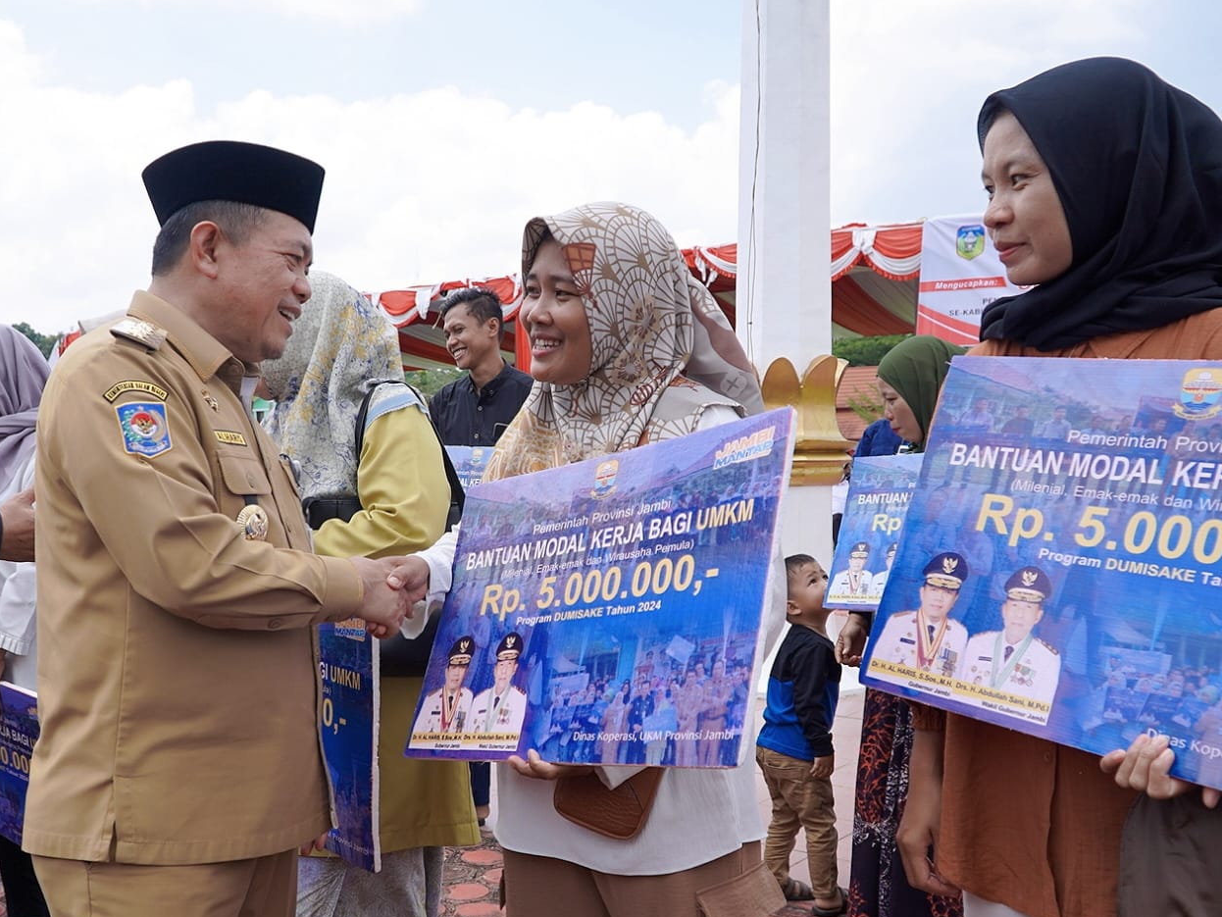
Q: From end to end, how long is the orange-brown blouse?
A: 0.75 meters
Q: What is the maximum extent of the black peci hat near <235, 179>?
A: 0.25 meters
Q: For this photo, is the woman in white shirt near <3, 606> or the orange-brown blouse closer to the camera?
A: the orange-brown blouse
